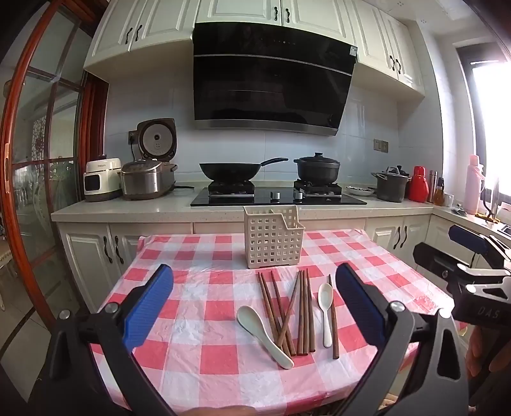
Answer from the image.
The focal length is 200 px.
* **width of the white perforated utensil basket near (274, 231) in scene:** 14.9 centimetres.
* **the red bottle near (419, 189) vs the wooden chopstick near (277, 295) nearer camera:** The wooden chopstick.
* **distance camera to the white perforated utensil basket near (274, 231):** 47.9 centimetres.
